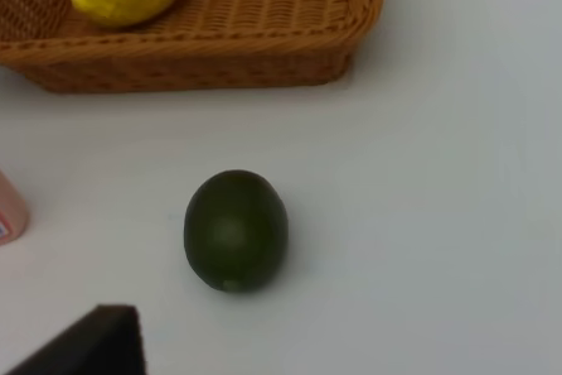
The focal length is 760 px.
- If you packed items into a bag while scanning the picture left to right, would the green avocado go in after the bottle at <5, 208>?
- Yes
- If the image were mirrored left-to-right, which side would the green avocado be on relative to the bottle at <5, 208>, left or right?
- Left
